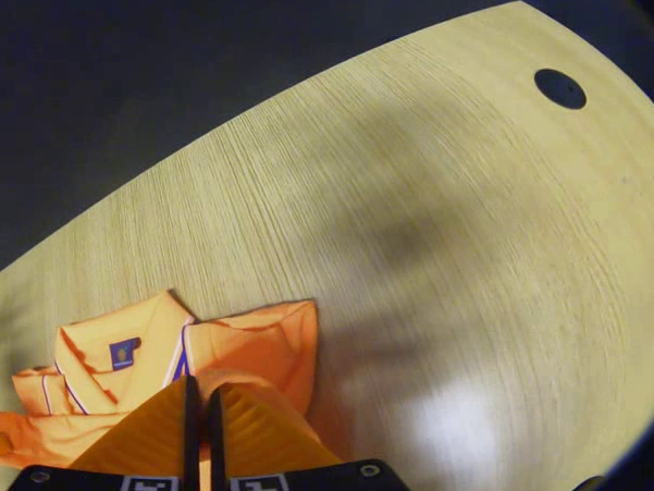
**distance from camera to the table @ <473, 271> in centimetres? Round it. Write "None" for anything that's not in the picture.**
22 centimetres

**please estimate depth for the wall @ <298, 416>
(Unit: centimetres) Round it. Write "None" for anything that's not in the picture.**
None

